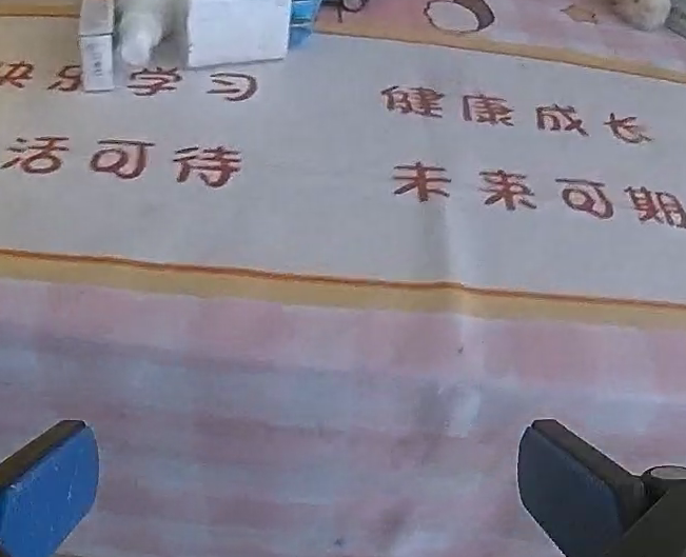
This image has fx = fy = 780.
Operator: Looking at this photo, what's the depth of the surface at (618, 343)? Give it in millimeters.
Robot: Approximately 264 millimeters.
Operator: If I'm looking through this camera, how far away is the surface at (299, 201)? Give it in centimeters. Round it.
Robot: Roughly 30 centimeters from the viewpoint.
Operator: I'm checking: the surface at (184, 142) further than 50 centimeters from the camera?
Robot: No
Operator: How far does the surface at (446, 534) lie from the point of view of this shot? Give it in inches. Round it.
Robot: Roughly 12 inches from the viewpoint.
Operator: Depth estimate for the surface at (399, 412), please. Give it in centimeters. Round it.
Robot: Estimated at 25 centimeters.
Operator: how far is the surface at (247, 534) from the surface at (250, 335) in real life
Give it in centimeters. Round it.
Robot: My estimate is 11 centimeters.
